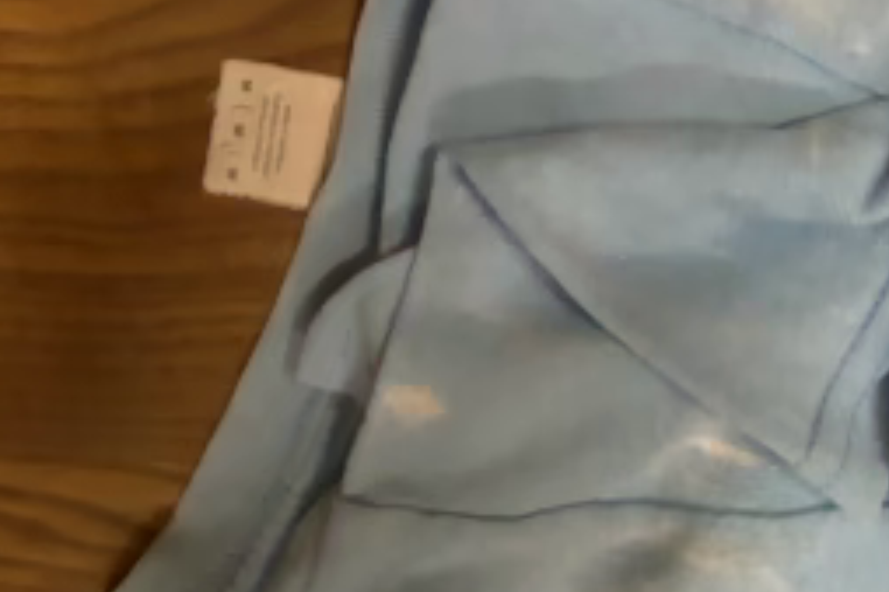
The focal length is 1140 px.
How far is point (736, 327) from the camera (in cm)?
19.9
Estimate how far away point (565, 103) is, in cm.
21.7
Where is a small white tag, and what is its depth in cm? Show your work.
Location: (278, 103)
Endpoints: (257, 199), (283, 68)
Size in the image = √((283 - 257)² + (199 - 68)²) = 134 px
Real size ≈ 2.6 cm
Distance from the camera = focal length · real size / size in the image = 1140 · 2.6 / 134 = 22.1 cm
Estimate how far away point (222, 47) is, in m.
0.224
